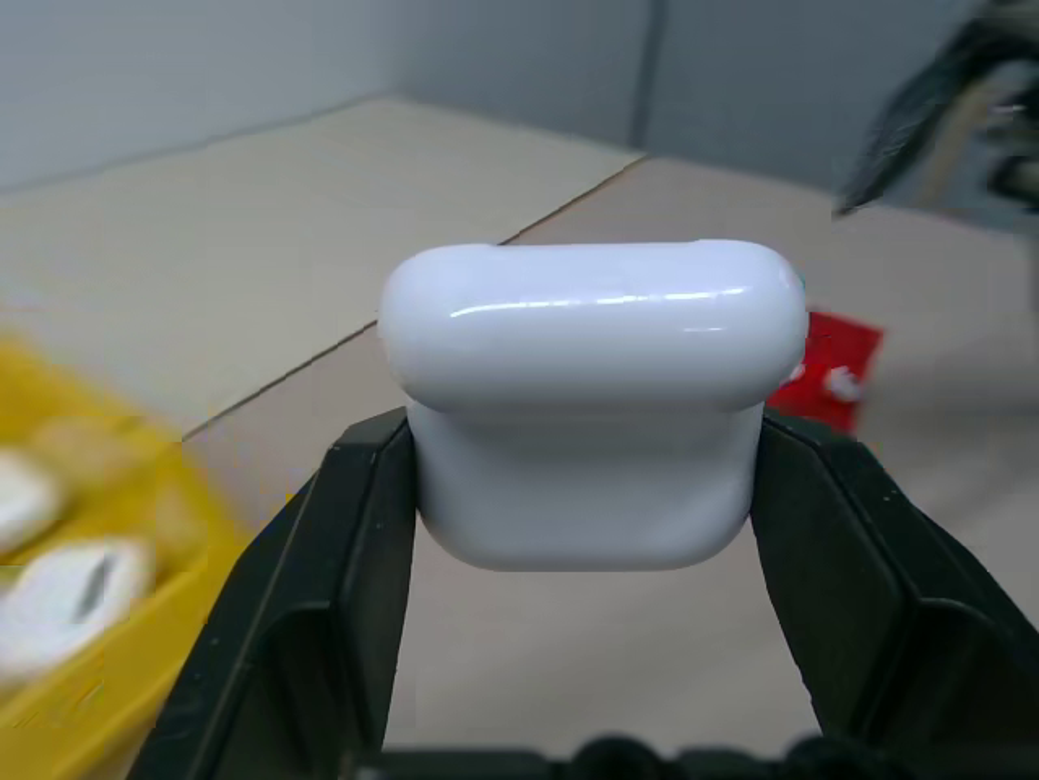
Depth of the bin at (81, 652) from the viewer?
16.3 cm.

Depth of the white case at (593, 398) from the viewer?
7.6 cm.

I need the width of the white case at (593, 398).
4.6 cm.

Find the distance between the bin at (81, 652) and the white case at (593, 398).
16.4 cm.

